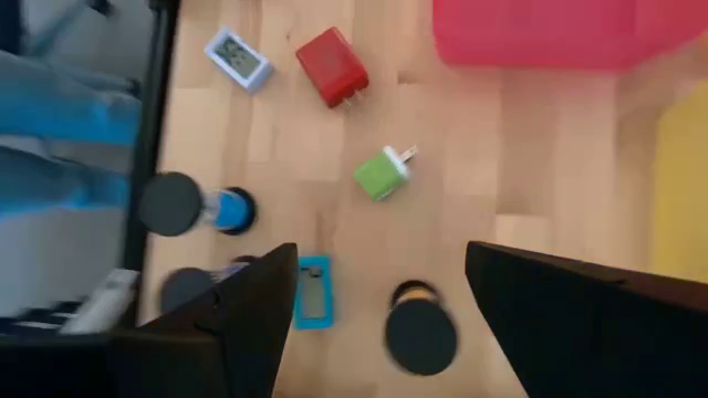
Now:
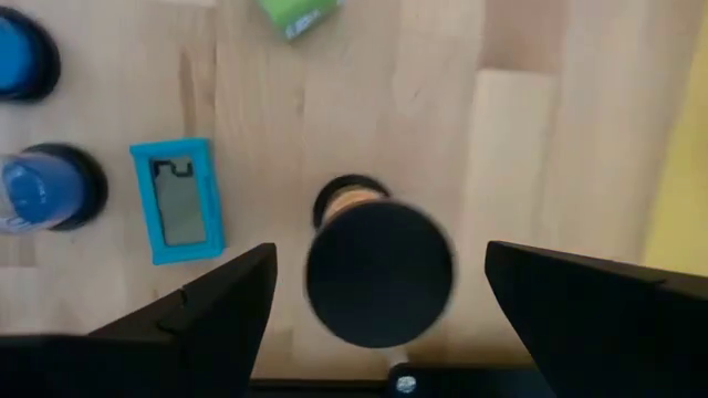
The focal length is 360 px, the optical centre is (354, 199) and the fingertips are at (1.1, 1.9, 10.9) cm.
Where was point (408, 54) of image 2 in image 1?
[449, 206]
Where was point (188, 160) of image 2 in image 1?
[318, 268]
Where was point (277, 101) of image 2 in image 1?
[369, 235]
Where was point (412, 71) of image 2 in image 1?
[452, 216]
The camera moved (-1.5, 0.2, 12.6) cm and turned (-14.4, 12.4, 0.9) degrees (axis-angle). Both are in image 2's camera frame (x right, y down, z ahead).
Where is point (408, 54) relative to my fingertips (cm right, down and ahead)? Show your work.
Same point in image 1: (449, 206)
Lens distortion: small
Without the rotation = (449, 206) rotated by (14.4, -12.4, -0.9) degrees = (369, 114)
Shift in y = 114 - 54 = 60 px
Pixels from centre = 114 - 199 = -85 px
Depth = (focal length × move down - pixels from centre × move ahead) / shift = (360 × 0.2 - (-85) × 12.6) / 60 = (72 - (-1071)) / 60 = 1143 / 60 = 19.1 cm
Right of the camera = (x - centre x) × depth / focal length = (408 - 354) × 19.1 / 360 = 2.9 cm
Down from the camera = (y - centre y) × depth / focal length = (54 - 199) × 19.1 / 360 = -7.7 cm
From the fingertips = (right, down, depth) - fingertips = (2.9, -7.7, 19.1) - (1.1, 1.9, 10.9) = (1.8, -9.6, 8.2) cm
Between the fingers? no
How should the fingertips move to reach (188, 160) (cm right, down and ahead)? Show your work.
Same point in image 1: (318, 268)
Lens distortion: small
Without the rotation = (318, 268) rotated by (14.4, -12.4, -0.9) degrees = (238, 179)
Shift in x = 238 - 188 = 50 px
Pixels from centre = 238 - 354 = -116 px
Depth = (focal length × move right - pixels from centre × move ahead) / shift = (360 × (-1.5) - (-116) × 12.6) / 50 = (-540 - (-1461.6)) / 50 = 921.6 / 50 = 18.4 cm
Right of the camera = (x - centre x) × depth / focal length = (188 - 354) × 18.4 / 360 = -8.5 cm
Down from the camera = (y - centre y) × depth / focal length = (160 - 199) × 18.4 / 360 = -2.0 cm
From the fingertips = (right, down, depth) - fingertips = (-8.5, -2.0, 18.4) - (1.1, 1.9, 10.9) = (-9.6, -3.9, 7.5) cm
Between the fingers? no
